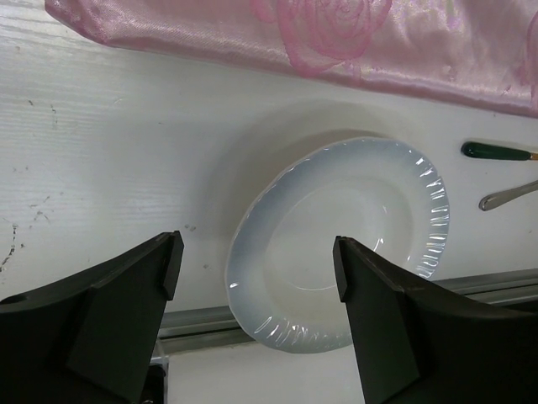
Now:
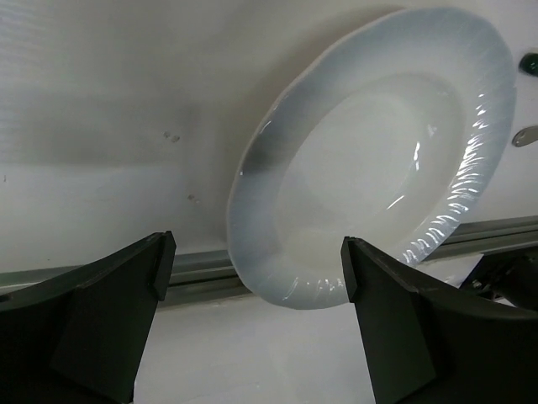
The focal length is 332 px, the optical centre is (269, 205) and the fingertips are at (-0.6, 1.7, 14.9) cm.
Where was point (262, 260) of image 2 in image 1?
[256, 310]
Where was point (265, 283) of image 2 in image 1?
[260, 329]
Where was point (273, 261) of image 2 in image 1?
[266, 311]
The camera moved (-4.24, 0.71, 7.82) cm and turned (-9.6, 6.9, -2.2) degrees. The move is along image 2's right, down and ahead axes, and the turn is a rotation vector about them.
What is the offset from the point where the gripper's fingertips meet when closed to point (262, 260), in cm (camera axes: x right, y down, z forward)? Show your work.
Same point in image 1: (256, 310)
Lens distortion: small
Without the rotation = (256, 310) rotated by (9.6, -6.9, 2.2) degrees = (214, 251)
Disparity in x = 214 − 262 = -48 px
Pixels from centre = 214 − 269 = -55 px
Depth = (focal length × move right − pixels from centre × move ahead) ÷ disparity = (332 × (-4.24) − (-55) × 7.82) ÷ (-48) = (-1407.68 − (-430.1)) ÷ (-48) = -977.58 ÷ (-48) = 20.4 cm
Right of the camera = (x − centre x) × depth ÷ focal length = (262 − 269) × 20.4 ÷ 332 = -0.4 cm
Down from the camera = (y − centre y) × depth ÷ focal length = (260 − 205) × 20.4 ÷ 332 = 3.4 cm
Offset = (right, down, depth) − fingertips = (-0.4, 3.4, 20.4) − (-0.6, 1.7, 14.9) = (0.2, 1.7, 5.5) cm
Is that point where the fingertips would close? no
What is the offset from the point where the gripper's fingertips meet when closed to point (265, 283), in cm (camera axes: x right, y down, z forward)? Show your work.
Same point in image 1: (260, 329)
Lens distortion: small
Without the rotation = (260, 329) rotated by (9.6, -6.9, 2.2) degrees = (217, 269)
Disparity in x = 217 − 265 = -48 px
Pixels from centre = 217 − 269 = -52 px
Depth = (focal length × move right − pixels from centre × move ahead) ÷ disparity = (332 × (-4.24) − (-52) × 7.82) ÷ (-48) = (-1407.68 − (-406.64)) ÷ (-48) = -1001.04 ÷ (-48) = 20.9 cm
Right of the camera = (x − centre x) × depth ÷ focal length = (265 − 269) × 20.9 ÷ 332 = -0.3 cm
Down from the camera = (y − centre y) × depth ÷ focal length = (283 − 205) × 20.9 ÷ 332 = 4.9 cm
Offset = (right, down, depth) − fingertips = (-0.3, 4.9, 20.9) − (-0.6, 1.7, 14.9) = (0.3, 3.2, 6.0) cm
Is that point where the fingertips would close? no
